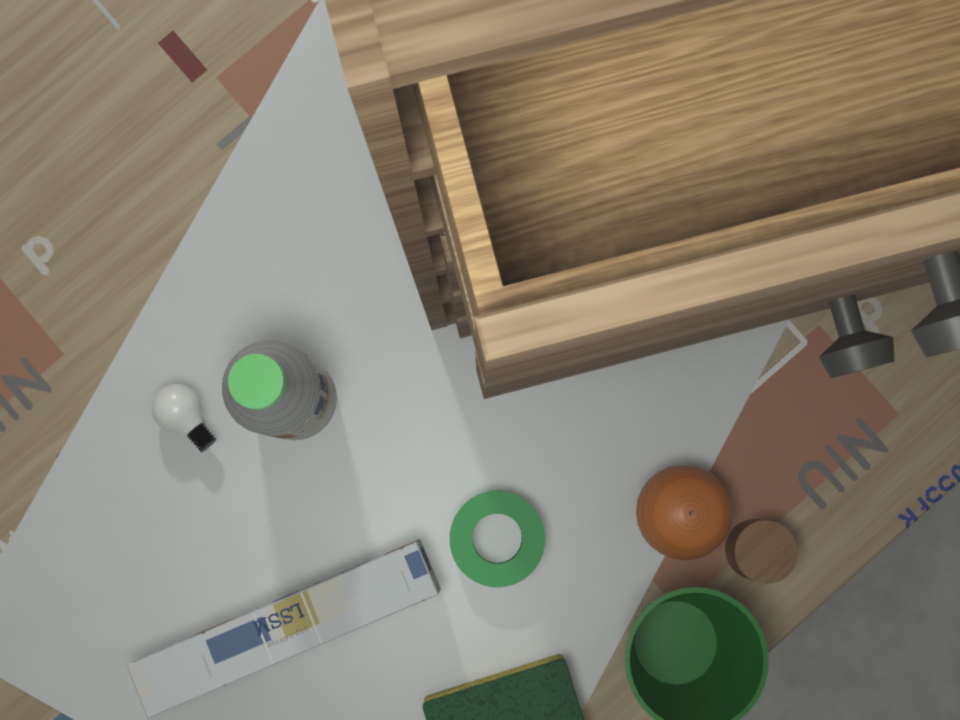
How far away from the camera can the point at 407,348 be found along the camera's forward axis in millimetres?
873

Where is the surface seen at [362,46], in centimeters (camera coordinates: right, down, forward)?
(-3.0, -8.0, 33.6)

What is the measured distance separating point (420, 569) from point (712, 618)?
0.192 m

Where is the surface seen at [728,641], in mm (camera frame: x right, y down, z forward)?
(156, 177, 828)

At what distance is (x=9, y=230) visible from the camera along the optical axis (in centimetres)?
88.2

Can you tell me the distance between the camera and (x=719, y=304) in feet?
1.174

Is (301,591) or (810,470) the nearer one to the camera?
(301,591)

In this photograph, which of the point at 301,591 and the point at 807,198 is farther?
the point at 301,591

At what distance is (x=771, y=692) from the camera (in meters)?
1.705

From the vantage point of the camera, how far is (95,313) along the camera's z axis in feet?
2.876

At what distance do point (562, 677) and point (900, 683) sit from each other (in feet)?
3.392

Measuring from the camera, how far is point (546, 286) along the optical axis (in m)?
0.361

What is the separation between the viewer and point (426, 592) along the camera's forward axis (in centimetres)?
81.1

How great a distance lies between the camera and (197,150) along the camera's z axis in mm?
887

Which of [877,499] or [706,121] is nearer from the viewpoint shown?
[706,121]

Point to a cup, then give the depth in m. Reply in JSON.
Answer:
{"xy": [696, 657], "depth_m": 0.851}

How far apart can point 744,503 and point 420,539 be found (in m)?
0.213

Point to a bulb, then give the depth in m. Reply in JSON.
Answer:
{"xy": [182, 414], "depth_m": 0.840}

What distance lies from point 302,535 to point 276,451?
0.058 metres
